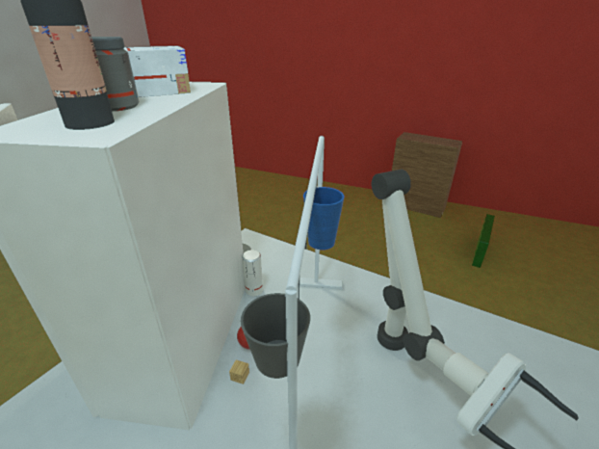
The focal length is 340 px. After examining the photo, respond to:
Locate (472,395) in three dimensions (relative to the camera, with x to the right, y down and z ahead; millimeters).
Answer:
(300, 297, 594)

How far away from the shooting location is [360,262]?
263.9cm

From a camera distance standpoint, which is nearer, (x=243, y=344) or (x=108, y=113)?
(x=108, y=113)

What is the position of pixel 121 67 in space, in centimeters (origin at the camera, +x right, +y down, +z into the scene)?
(-26.0, -22.9, 50.0)

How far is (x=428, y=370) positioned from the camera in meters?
0.79

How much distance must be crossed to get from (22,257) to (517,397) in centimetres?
95.7

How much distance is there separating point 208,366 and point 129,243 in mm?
422

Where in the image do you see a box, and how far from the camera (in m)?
(159, 70), 0.606 m

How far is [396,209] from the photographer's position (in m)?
0.71

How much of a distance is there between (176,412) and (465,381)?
0.54 metres

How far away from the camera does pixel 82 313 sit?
0.53 metres

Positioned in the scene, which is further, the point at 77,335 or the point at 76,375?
the point at 76,375

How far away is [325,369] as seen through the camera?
79.5cm

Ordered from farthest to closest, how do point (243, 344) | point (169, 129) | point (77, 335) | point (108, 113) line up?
point (243, 344) → point (77, 335) → point (169, 129) → point (108, 113)

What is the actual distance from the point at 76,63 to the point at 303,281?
2.570ft

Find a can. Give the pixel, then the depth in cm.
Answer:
[252,273], 95.0 cm

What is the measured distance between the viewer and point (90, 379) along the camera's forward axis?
62.6cm

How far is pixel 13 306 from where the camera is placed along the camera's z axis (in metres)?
2.22

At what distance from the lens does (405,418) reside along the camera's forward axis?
69.8 centimetres

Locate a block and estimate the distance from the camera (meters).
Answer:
(239,372), 0.751 meters

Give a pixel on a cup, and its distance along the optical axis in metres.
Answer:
(273, 330), 0.490 metres
